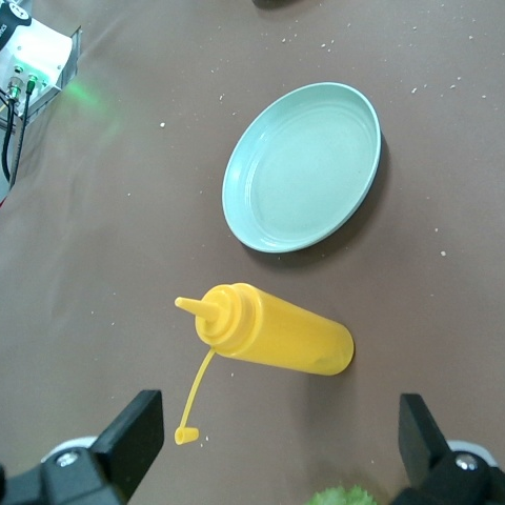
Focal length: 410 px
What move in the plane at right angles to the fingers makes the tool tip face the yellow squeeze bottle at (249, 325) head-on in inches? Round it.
1 left / 0 up
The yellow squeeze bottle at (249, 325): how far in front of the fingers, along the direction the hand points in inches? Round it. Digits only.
3
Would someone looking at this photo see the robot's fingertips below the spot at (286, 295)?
yes
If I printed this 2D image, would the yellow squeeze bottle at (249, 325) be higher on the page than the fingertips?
yes
